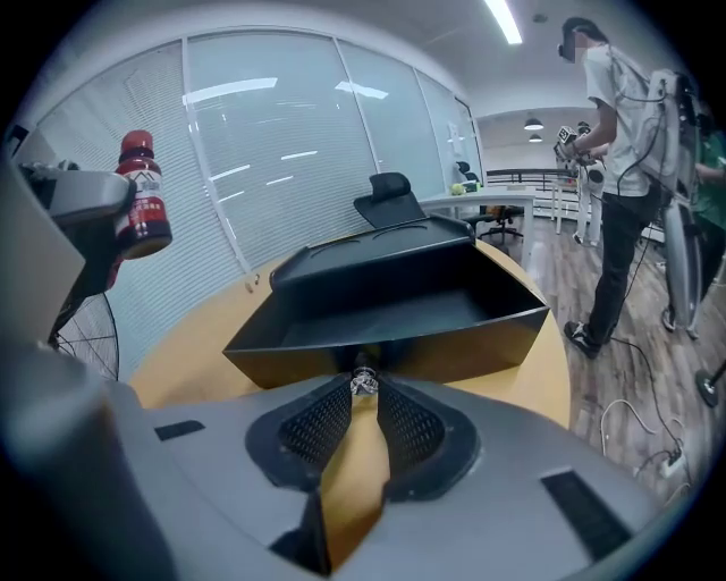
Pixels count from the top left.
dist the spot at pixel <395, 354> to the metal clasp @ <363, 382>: 0.028 m
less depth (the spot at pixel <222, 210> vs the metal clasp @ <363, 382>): the metal clasp @ <363, 382>
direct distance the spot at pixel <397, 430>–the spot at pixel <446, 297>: 0.149 m
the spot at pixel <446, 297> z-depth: 0.187 m
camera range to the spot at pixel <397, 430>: 0.080 m
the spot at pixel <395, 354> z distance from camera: 0.105 m
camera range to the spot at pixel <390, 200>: 1.075 m
